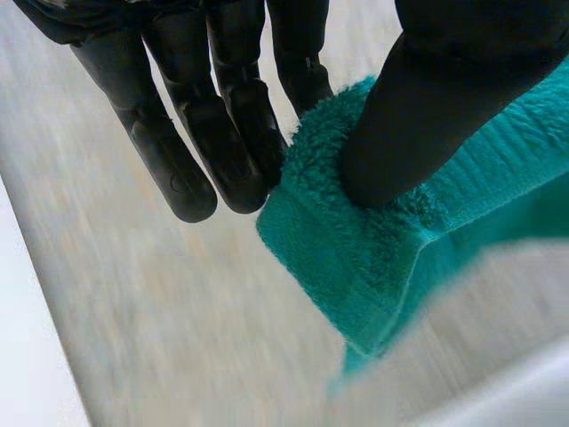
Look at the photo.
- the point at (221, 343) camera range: 59.0 cm
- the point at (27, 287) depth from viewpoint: 57.5 cm
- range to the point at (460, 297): 62.0 cm
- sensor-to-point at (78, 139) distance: 63.1 cm
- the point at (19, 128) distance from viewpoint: 62.8 cm
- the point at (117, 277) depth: 59.8 cm
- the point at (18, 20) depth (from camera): 65.9 cm
